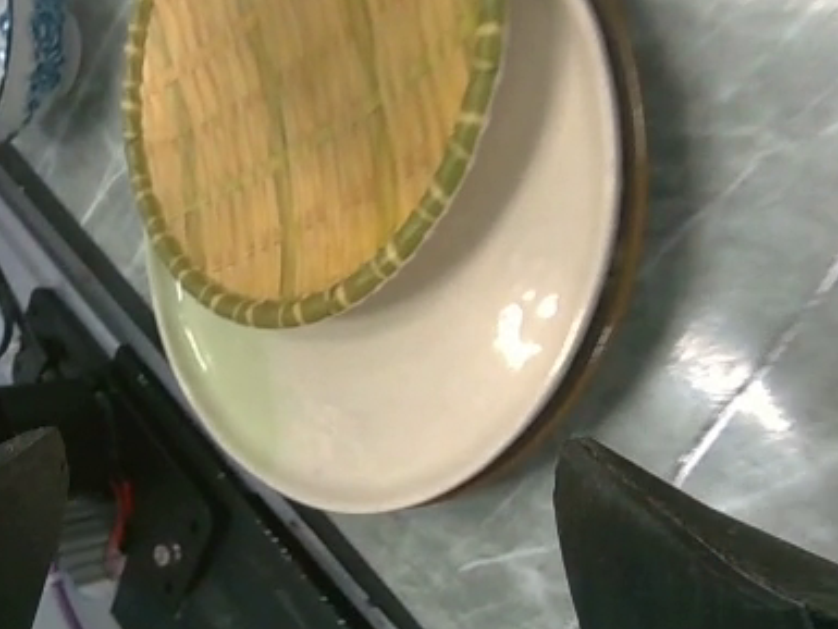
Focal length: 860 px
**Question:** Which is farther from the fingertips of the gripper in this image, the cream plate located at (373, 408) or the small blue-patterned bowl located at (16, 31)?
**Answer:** small blue-patterned bowl

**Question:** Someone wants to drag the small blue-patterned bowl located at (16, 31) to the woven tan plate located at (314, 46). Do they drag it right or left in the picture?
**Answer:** right

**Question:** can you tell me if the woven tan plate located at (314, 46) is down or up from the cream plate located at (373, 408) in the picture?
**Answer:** up

